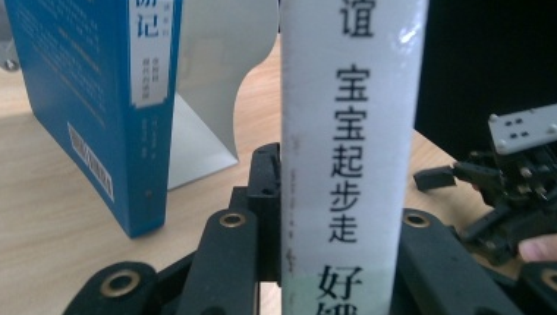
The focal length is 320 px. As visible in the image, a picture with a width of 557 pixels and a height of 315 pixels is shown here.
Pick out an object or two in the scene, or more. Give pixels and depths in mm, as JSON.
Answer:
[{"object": "pale metal bookend", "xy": [217, 65], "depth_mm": 300}]

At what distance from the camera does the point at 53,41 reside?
0.613 ft

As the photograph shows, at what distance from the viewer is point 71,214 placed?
0.761 feet

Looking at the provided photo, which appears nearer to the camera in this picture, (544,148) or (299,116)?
(299,116)

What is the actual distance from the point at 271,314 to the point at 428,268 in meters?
0.192

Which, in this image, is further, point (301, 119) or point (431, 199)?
point (431, 199)

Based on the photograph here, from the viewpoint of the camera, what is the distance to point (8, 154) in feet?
0.826

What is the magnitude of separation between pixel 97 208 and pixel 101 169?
43mm

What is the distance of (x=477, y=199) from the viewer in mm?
399

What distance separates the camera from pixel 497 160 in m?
0.278

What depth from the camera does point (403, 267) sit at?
2.58 inches

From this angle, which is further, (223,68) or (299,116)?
(223,68)

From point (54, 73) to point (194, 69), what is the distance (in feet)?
0.471

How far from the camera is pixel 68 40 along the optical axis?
0.562 feet

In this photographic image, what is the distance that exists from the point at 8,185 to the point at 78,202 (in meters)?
0.052

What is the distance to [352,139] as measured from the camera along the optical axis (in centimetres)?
5.1

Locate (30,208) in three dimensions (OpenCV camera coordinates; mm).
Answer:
(-181, 37, 226)

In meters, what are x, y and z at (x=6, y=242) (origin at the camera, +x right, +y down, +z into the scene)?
(-0.180, 0.056, 0.206)
